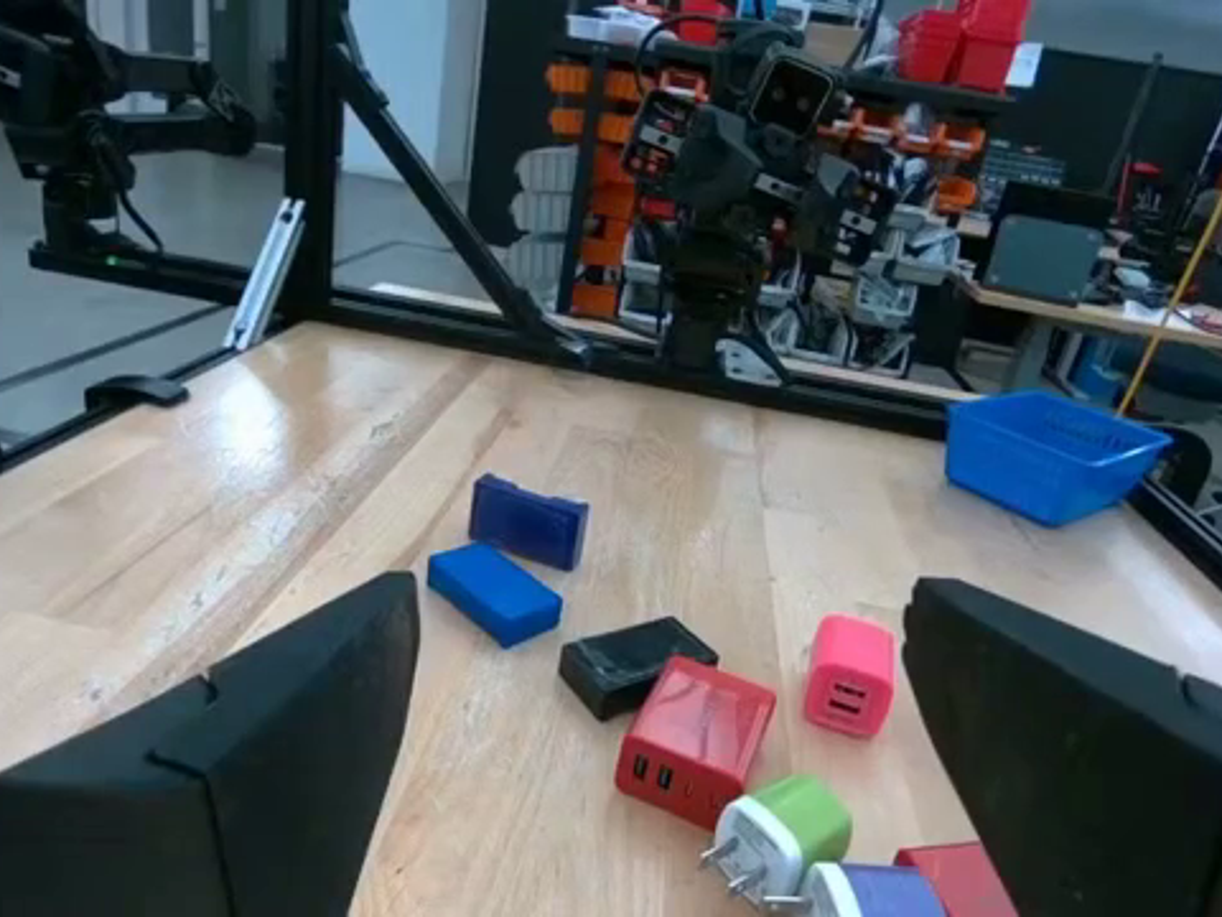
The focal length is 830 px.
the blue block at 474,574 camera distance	15.3 in
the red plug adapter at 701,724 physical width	1.7 in
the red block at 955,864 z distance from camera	10.2 in
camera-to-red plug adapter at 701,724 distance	11.8 in
